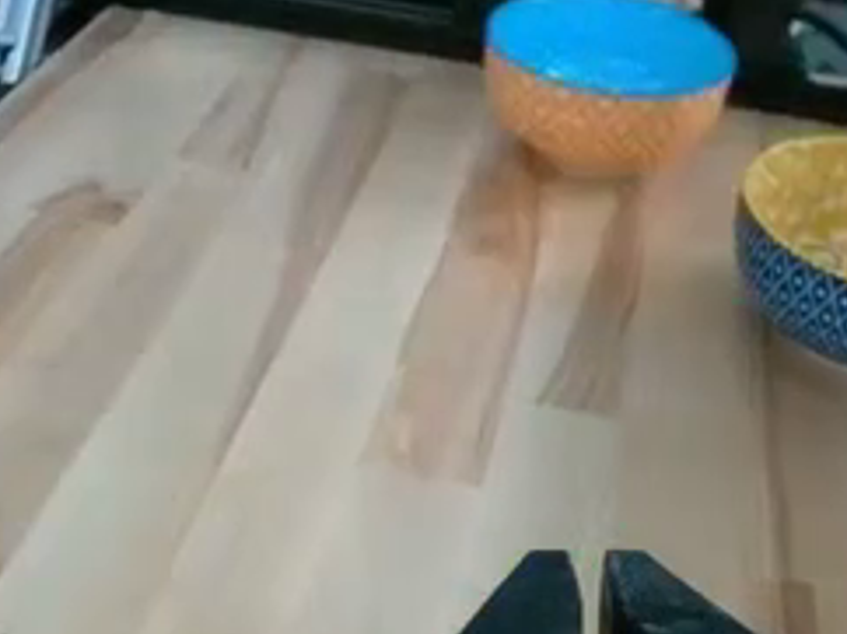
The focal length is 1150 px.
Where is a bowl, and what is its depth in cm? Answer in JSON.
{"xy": [596, 50], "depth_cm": 57.6}
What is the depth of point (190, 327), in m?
0.43
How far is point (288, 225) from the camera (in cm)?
49.3
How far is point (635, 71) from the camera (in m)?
0.57
